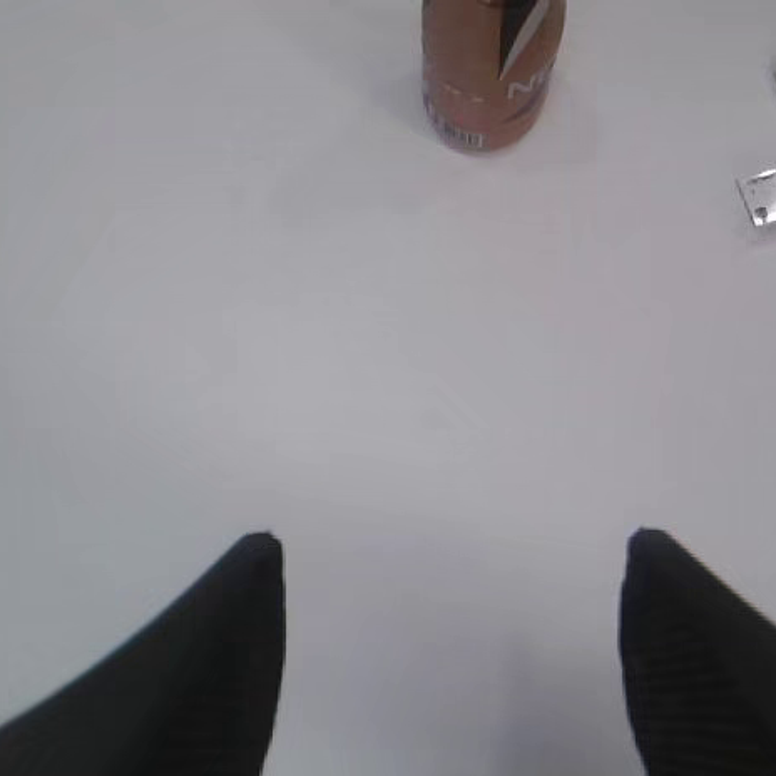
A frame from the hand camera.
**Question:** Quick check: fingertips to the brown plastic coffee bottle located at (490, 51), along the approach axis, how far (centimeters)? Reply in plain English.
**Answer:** Ignoring sideways offset, the brown plastic coffee bottle located at (490, 51) is ahead of the fingertips along the approach axis by 22.6 cm.

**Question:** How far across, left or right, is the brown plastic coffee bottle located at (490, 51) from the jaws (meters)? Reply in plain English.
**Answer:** The left/right gap between the gripper fingers and the brown plastic coffee bottle located at (490, 51) measures 0.016 m right.

